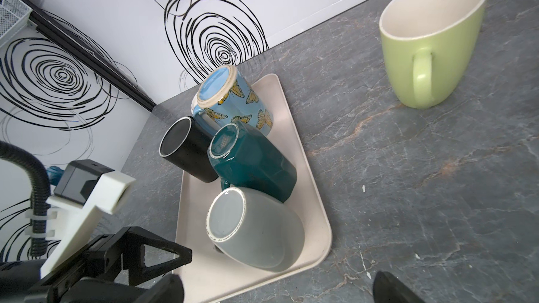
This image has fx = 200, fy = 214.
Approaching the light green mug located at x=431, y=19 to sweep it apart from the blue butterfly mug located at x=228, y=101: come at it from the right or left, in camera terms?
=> left
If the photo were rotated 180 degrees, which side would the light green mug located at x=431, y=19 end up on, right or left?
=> left
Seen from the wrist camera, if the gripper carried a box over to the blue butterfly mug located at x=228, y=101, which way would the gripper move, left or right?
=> left
